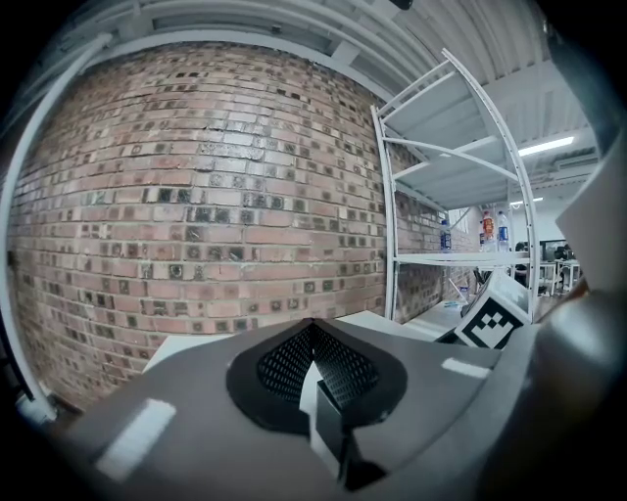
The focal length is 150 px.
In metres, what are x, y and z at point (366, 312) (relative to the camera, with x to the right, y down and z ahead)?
(0.244, 0.296, 0.629)

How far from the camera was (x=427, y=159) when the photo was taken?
1003 mm

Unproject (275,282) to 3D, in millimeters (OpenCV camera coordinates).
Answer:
(-130, 115, 488)

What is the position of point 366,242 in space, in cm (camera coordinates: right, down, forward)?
(25.2, -3.1, 68.1)

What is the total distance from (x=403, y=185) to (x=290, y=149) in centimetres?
69.8

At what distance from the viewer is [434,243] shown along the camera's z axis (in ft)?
3.630

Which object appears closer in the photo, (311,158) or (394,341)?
(394,341)

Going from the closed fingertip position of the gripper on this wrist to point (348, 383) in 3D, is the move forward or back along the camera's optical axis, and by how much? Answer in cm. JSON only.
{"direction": "back", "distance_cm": 4.5}

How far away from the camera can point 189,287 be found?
368 mm

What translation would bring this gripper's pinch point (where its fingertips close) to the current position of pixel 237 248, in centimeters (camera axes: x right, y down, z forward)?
(-25.0, -5.5, 33.0)

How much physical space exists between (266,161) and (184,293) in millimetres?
527

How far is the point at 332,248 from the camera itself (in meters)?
0.592

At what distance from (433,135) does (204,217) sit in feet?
4.900

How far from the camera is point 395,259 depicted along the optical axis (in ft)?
2.175

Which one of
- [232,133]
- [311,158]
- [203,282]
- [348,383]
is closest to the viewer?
[348,383]

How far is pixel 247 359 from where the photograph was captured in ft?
0.180

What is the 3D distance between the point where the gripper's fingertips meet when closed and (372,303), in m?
0.680

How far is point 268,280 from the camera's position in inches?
18.83

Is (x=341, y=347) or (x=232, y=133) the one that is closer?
(x=341, y=347)

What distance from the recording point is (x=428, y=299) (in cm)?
101.5

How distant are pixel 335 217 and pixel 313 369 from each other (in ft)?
1.734

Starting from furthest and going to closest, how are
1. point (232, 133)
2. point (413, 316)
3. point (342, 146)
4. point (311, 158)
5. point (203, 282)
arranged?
1. point (413, 316)
2. point (342, 146)
3. point (311, 158)
4. point (232, 133)
5. point (203, 282)

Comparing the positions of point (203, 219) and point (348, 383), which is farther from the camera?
point (203, 219)

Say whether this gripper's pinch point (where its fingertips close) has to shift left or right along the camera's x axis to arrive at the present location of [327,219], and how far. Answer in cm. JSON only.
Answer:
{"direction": "right", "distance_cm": 4.8}

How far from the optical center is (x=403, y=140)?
0.591 meters

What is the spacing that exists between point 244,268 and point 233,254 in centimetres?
5.5

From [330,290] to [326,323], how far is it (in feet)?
1.641
